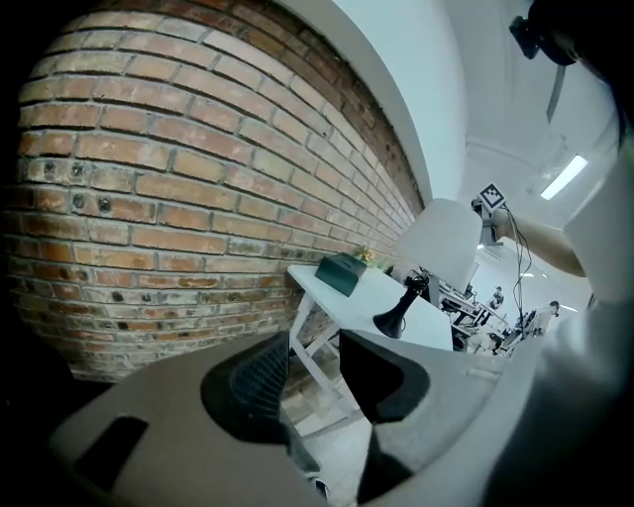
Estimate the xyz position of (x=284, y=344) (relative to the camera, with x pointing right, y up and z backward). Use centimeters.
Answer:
(-2.0, -5.8, -9.0)

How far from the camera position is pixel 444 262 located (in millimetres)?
243

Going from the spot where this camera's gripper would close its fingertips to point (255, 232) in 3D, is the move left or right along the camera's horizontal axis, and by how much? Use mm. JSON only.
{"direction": "left", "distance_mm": 179}

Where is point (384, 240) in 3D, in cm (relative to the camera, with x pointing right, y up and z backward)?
(48.7, 11.1, -99.1)

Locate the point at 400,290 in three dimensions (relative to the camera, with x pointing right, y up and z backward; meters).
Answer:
(0.502, -0.205, -0.802)

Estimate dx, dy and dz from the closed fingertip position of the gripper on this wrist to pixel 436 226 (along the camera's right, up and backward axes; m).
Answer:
(0.251, 0.117, -0.158)

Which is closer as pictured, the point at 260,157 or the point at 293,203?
the point at 260,157

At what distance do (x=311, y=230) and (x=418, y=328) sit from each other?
1.742ft

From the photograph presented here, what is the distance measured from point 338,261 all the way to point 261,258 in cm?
25.9

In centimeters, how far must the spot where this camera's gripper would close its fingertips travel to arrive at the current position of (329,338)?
43.4

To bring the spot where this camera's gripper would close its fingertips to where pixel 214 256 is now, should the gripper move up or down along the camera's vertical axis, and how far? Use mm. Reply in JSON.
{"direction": "up", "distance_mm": 51}

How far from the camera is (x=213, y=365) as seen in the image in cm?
4.7

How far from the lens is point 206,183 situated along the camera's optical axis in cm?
27.5

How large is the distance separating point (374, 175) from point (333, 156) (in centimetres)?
27.7

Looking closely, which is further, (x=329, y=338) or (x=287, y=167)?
(x=329, y=338)

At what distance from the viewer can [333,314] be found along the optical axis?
0.367 meters

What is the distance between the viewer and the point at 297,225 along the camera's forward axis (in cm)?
49.0

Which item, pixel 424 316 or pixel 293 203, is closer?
pixel 293 203

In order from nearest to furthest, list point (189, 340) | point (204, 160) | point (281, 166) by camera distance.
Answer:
point (204, 160) < point (281, 166) < point (189, 340)

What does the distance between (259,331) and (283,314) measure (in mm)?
138

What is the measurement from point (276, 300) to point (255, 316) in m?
0.110

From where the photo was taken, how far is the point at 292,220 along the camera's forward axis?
0.467 meters

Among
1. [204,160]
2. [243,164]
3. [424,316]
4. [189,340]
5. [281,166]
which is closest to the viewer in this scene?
[204,160]

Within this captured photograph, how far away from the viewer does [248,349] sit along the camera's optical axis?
0.215 feet

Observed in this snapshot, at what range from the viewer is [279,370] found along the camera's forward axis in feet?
0.277

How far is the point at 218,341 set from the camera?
49.5cm

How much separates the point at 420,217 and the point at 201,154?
1.679 ft
